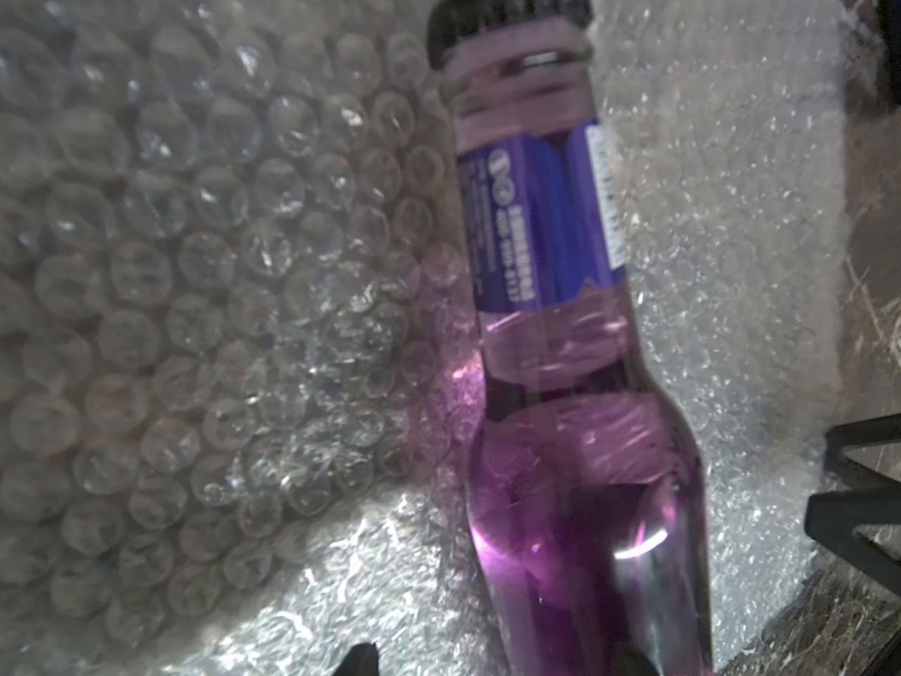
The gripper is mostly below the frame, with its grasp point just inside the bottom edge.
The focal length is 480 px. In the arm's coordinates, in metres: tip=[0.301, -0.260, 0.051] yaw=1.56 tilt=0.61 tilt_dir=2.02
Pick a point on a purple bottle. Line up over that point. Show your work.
Purple bottle: pixel (578, 603)
Where the gripper would land: (414, 574)
Error right in the image ~ 0.011 m
Error up in the image ~ 0.016 m, after correcting for the viewing angle (in raw pixels, the point is below the landing spot)
Image right, in the arm's axes = (cos(yaw), sin(yaw)) = (cos(1.56), sin(1.56)) = (0.011, 1.000)
Image up, in the arm's axes = (-sin(yaw), cos(yaw)) = (-1.000, 0.011)
Move = error right * image right + error up * image up = 0.011 * (0.011, 1.000) + 0.016 * (-1.000, 0.011) = (-0.016, 0.011) m
New position = tip + move = (0.301, -0.260) + (-0.016, 0.011) = (0.285, -0.249) m
Length of the move = sqrt((-0.016)**2 + 0.011**2) = 0.019 m
Already lined up (within 0.02 m)? 0.019 < 0.02, so yes
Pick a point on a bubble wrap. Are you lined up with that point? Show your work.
Bubble wrap: pixel (147, 369)
Where the gripper would land: (414, 574)
Error right in the image ~ -0.052 m
Error up in the image ~ 0.056 m
Image right, in the arm's axes = (cos(yaw), sin(yaw)) = (cos(1.56), sin(1.56)) = (0.011, 1.000)
Image up, in the arm's axes = (-sin(yaw), cos(yaw)) = (-1.000, 0.011)
Move = error right * image right + error up * image up = -0.052 * (0.011, 1.000) + 0.056 * (-1.000, 0.011) = (-0.057, -0.051) m
New position = tip + move = (0.301, -0.260) + (-0.057, -0.051) = (0.244, -0.311) m
Length of the move = sqrt((-0.057)**2 + (-0.051)**2) = 0.076 m
Lined up (within 0.02 m)? 0.076 >= 0.02, so no
